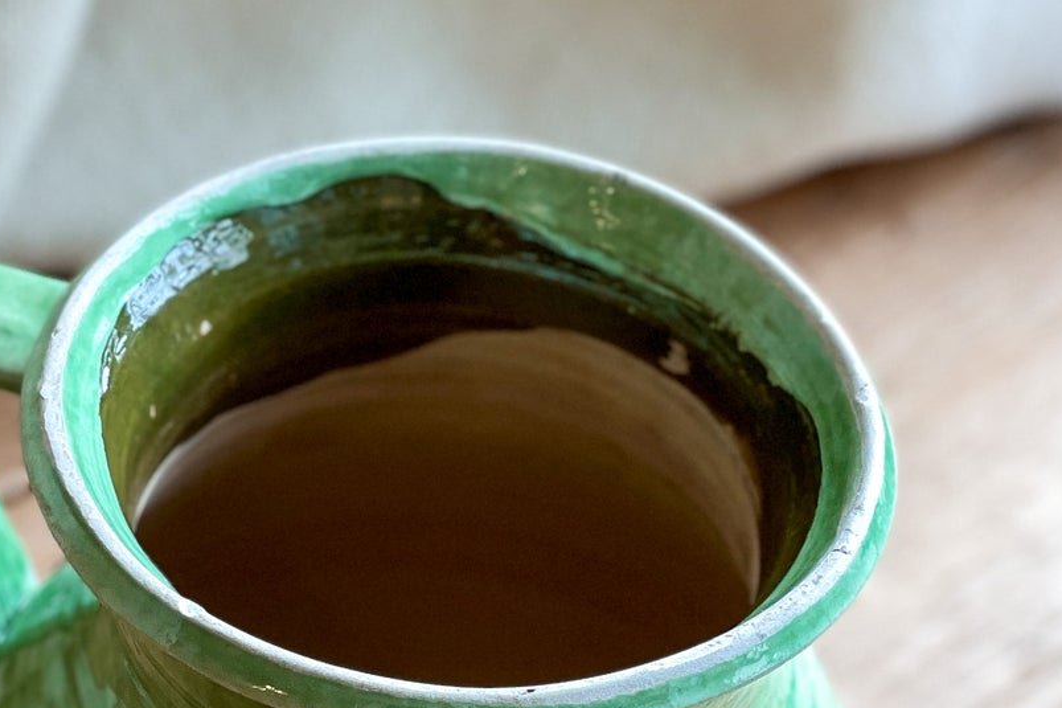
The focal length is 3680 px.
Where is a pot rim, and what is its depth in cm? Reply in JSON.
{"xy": [372, 694], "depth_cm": 49.4}
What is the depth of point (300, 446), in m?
0.60
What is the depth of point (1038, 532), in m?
0.83
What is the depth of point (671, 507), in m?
0.59
